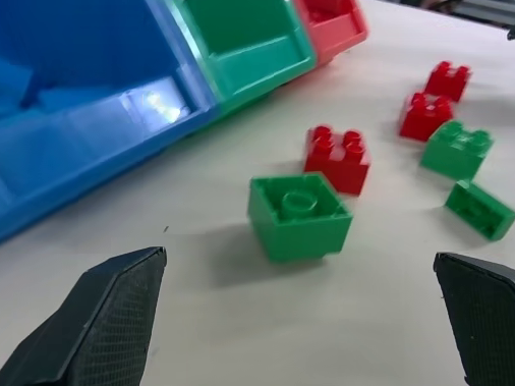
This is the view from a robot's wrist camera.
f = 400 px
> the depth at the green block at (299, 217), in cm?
~16.1 centimeters
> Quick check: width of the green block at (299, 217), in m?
~0.042 meters
